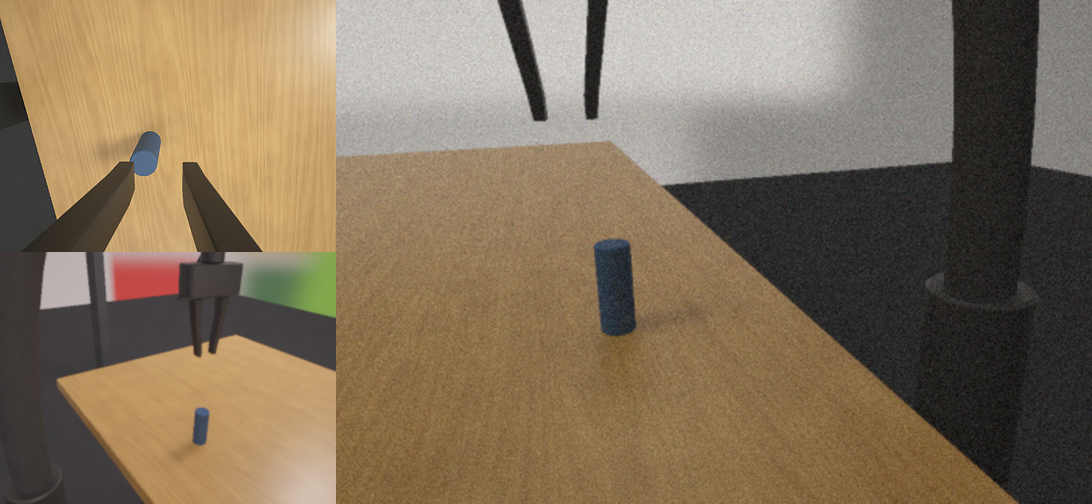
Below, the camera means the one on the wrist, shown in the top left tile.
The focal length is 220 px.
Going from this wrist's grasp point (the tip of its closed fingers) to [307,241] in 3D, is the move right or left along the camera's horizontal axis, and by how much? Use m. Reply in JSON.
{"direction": "right", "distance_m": 0.220}

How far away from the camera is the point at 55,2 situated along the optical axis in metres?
0.26

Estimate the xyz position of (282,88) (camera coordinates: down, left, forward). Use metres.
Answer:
(-0.048, -0.147, 0.279)

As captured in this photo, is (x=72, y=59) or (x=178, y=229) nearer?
(x=72, y=59)

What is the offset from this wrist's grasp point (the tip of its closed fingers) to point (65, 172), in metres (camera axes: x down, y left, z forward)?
(0.040, 0.144, 0.197)

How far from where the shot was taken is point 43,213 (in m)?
1.24

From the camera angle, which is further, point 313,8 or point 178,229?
point 178,229

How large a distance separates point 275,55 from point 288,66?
2.2 cm

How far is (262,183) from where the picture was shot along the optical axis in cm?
31.3

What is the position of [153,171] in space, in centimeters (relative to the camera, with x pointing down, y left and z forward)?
(4.7, 1.5, 22.9)

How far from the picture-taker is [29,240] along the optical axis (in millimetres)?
1283

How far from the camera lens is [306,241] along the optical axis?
33.5cm

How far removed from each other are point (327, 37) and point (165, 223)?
0.33 metres

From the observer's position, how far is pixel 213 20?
0.26 metres

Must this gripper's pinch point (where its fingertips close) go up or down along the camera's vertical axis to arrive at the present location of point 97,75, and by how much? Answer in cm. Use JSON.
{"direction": "up", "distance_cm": 9.2}

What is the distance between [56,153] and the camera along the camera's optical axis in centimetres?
30.8

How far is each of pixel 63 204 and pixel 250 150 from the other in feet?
0.94

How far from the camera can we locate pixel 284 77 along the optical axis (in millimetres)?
276

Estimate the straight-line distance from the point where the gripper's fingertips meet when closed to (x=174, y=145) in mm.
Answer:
184

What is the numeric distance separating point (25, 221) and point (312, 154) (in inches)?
58.37

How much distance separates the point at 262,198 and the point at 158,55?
25.1 cm

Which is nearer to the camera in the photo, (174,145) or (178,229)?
(174,145)

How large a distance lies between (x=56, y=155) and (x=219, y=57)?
0.26 metres

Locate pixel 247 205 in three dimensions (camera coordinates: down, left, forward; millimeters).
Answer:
(118, -118, 322)

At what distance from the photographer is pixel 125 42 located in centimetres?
26.9
